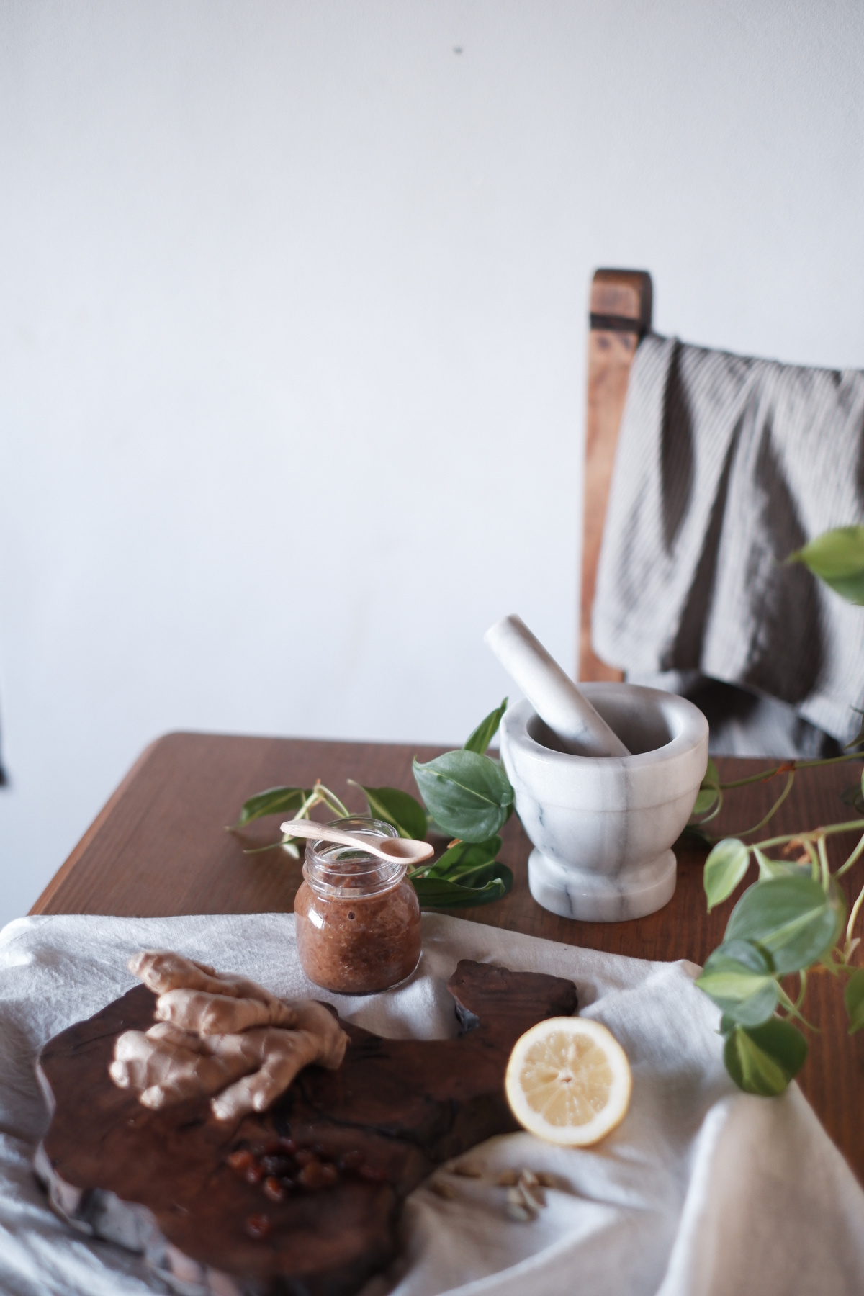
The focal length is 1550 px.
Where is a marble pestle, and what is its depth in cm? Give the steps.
Pixel: (552, 691)
Endpoints: (495, 625), (606, 754)
Size in the image = √((606 - 495)² + (754 - 625)²) = 170 px
Actual size ≈ 10.1 cm
Depth = focal length · actual size / size in the image = 1550 · 10.1 / 170 = 92.1 cm
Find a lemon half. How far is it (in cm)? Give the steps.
Pixel: (567, 1081)
Endpoints: (546, 1022), (592, 1142)
Size in the image = √((592 - 546)² + (1142 - 1022)²) = 129 px
Actual size ≈ 6.3 cm
Depth = focal length · actual size / size in the image = 1550 · 6.3 / 129 = 75.7 cm
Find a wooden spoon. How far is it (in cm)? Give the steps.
Pixel: (366, 844)
Endpoints: (280, 826), (433, 855)
Size in the image = √((433 - 280)² + (855 - 826)²) = 156 px
Actual size ≈ 8.5 cm
Depth = focal length · actual size / size in the image = 1550 · 8.5 / 156 = 84.5 cm
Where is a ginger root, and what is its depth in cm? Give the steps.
Pixel: (220, 1038)
Endpoints: (119, 1036), (345, 1049)
Size in the image = √((345 - 119)² + (1049 - 1036)²) = 226 px
Actual size ≈ 11.1 cm
Depth = focal length · actual size / size in the image = 1550 · 11.1 / 226 = 76.1 cm
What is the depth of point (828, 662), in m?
1.18
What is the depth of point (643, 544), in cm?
122.6
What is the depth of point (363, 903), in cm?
83.7
